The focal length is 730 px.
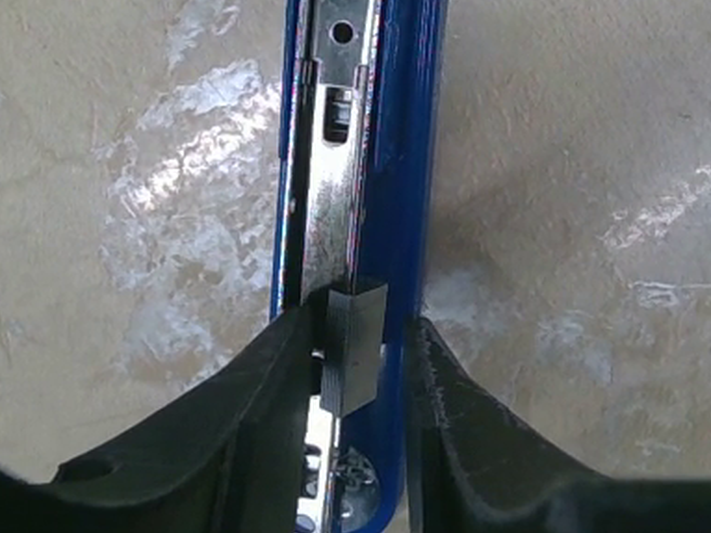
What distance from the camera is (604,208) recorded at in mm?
158

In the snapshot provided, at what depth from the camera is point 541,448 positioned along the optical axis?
3.26 inches

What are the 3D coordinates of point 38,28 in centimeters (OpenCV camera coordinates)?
(-7.7, -5.8, 17.6)

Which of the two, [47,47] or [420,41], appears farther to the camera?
[47,47]

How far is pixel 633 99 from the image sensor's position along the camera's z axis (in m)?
0.149

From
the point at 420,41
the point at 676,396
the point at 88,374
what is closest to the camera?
the point at 420,41

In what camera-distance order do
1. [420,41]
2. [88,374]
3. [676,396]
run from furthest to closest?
[88,374], [676,396], [420,41]

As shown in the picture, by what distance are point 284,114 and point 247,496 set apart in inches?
3.17

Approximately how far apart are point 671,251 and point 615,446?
0.051 metres

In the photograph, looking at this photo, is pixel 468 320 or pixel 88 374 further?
pixel 88 374

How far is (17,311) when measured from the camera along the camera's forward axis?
0.668 feet

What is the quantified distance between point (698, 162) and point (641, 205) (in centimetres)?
1.5

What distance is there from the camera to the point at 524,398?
0.177 metres

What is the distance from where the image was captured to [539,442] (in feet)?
0.277

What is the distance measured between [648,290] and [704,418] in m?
0.035

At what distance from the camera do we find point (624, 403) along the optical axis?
17.2 cm

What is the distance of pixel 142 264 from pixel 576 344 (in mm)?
110

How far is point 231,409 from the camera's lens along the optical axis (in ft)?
0.310

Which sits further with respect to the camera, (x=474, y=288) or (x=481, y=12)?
(x=474, y=288)

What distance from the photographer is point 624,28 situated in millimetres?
145

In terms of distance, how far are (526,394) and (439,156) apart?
0.203ft

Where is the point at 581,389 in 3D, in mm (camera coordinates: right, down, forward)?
(54, 29, 173)

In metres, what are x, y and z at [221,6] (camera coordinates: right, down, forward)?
(-0.031, -0.060, 0.163)
